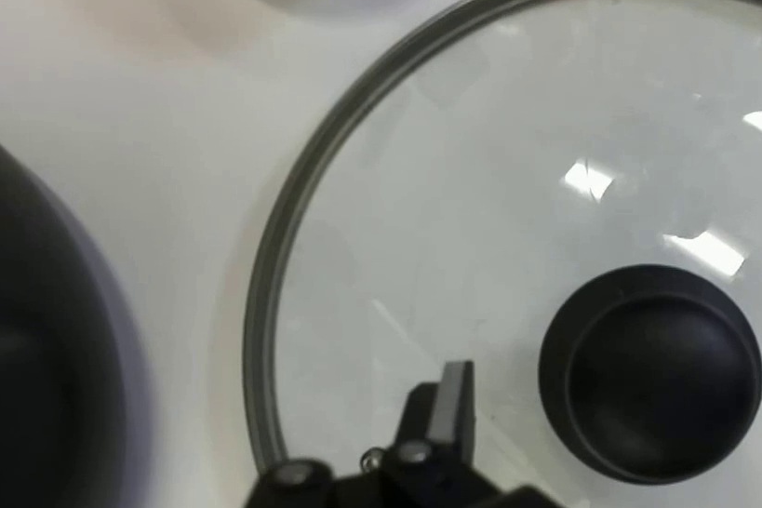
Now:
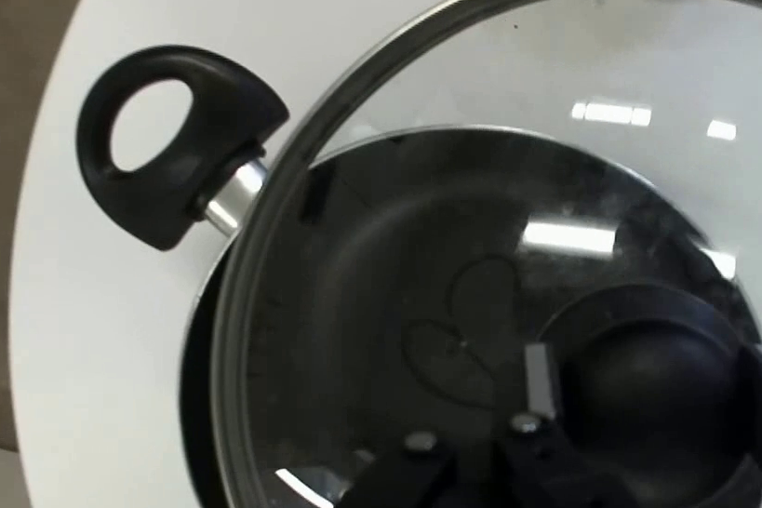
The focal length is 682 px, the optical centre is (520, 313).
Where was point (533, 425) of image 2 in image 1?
on the gripper
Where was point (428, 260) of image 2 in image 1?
out of view
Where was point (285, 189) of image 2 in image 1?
out of view
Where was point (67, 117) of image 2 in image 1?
out of view
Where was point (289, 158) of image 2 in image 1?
out of view
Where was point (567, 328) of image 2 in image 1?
moved
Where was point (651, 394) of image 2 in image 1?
moved
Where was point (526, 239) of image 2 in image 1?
out of view
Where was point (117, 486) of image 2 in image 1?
out of view
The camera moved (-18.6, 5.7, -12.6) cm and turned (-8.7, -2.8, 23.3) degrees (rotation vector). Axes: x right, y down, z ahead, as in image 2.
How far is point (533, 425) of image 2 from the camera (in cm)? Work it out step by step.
Match in image 1: it moves with the camera, so can't triangulate
Depth by eye: about 12.4 cm
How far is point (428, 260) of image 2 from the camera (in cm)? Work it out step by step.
Match in image 1: out of view, so can't triangulate
Depth by eye: about 22.1 cm
